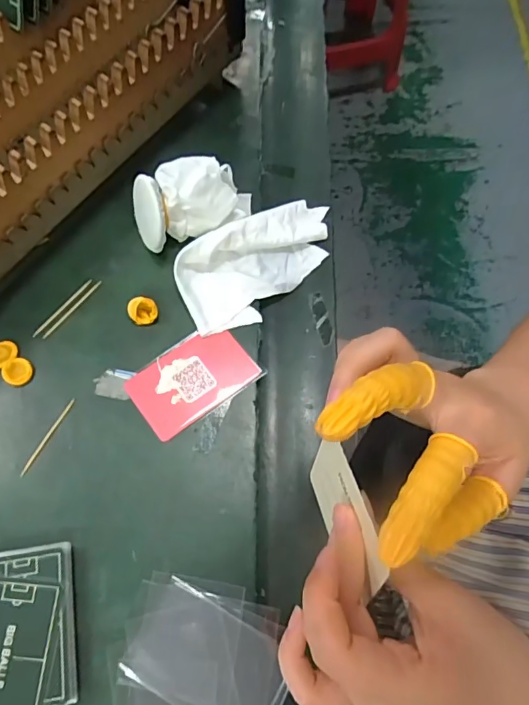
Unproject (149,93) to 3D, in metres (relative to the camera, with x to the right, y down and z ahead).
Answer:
(-0.090, -0.198, 0.376)

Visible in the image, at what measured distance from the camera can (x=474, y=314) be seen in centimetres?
124.2

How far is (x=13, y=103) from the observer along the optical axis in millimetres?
345

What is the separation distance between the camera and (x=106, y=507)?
11.48 inches

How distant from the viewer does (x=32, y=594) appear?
0.257 m

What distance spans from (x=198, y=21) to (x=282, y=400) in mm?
293

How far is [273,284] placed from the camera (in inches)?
14.54

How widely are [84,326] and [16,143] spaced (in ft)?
0.479

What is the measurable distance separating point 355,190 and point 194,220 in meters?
1.103

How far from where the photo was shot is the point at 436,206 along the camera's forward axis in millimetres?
1363

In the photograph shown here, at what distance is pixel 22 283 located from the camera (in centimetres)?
36.4

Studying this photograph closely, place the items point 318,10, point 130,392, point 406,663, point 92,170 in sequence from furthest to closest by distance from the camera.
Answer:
point 318,10 → point 92,170 → point 130,392 → point 406,663

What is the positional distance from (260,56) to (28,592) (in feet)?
1.649

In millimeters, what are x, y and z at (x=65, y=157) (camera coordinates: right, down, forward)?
(-144, -138, 342)

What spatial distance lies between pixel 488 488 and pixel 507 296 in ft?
3.852

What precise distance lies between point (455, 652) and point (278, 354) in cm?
21.6

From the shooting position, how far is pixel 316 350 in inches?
14.07

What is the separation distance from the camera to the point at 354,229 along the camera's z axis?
131.8 centimetres

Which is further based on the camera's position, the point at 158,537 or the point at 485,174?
the point at 485,174

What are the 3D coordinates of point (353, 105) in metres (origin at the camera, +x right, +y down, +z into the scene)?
(0.256, -0.720, 1.475)

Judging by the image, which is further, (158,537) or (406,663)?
(158,537)

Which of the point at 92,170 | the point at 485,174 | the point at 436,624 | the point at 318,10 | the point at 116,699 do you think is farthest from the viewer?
the point at 485,174

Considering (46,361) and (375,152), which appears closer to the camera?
(46,361)
